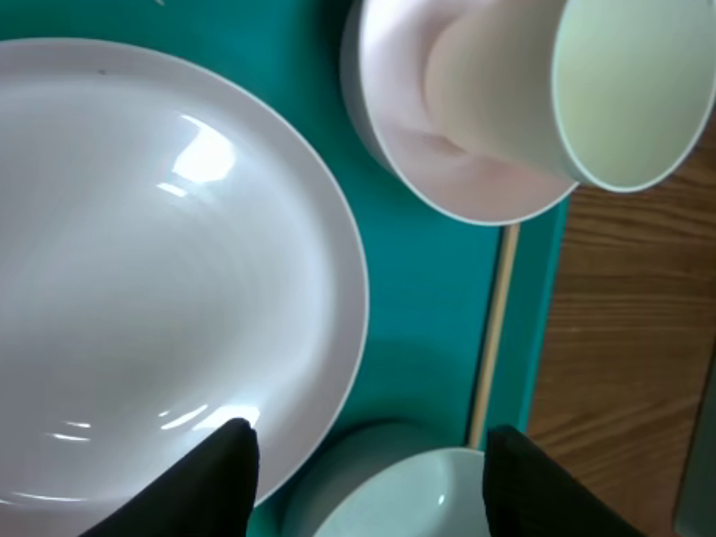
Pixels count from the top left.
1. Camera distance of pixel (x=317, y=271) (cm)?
around 21.3 cm
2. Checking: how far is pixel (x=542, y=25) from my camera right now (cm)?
around 14.4 cm
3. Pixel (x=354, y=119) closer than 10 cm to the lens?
no
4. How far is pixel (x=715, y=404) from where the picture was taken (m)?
around 0.358 m
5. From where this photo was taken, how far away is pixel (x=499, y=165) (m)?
around 0.222 m
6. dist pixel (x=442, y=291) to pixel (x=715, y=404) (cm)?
around 25.7 cm
